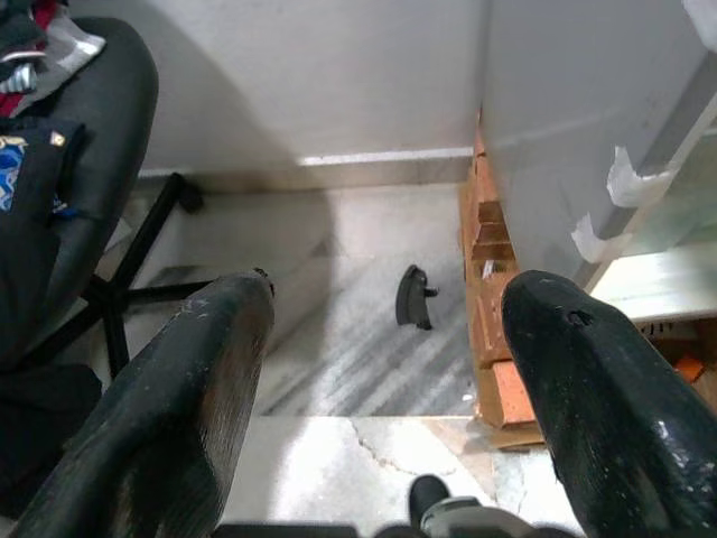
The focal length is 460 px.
How much more remote from the camera is the surface at (187, 201) than the surface at (477, 391)? [inches] Format: JSON
Answer: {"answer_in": 9.3}
How much more remote from the camera is the surface at (461, 167) than the surface at (440, 419)? [inches] Format: JSON
Answer: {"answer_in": 6.3}
What's the camera depth reading for the surface at (406, 398)? [inches] Format: JSON
Answer: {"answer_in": 30.9}
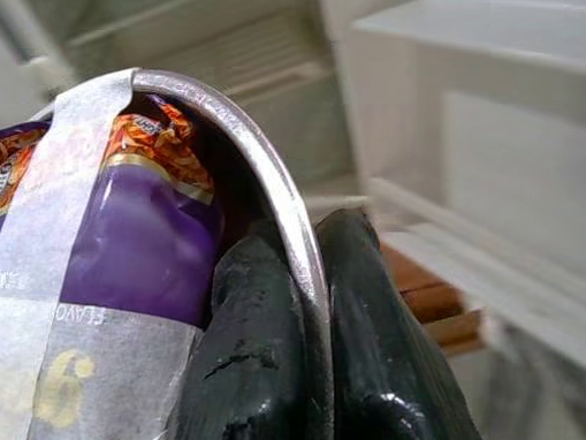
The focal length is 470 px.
How much more remote from the camera is the surface at (134, 294) than the surface at (344, 277)? [inches] Format: JSON
Answer: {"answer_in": 1.0}
What's the camera depth reading for the surface at (53, 386)? [inches] Format: JSON
Answer: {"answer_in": 3.4}
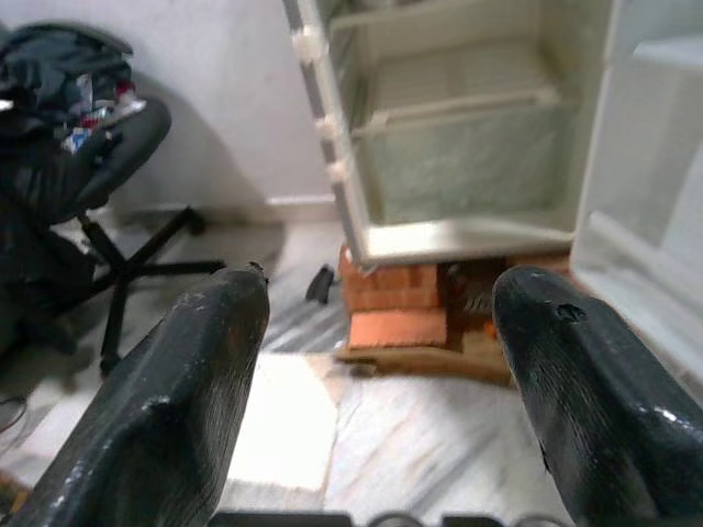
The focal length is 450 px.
What's the camera depth reading for the surface at (414, 482)? [inches] Format: JSON
Answer: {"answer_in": 31.1}
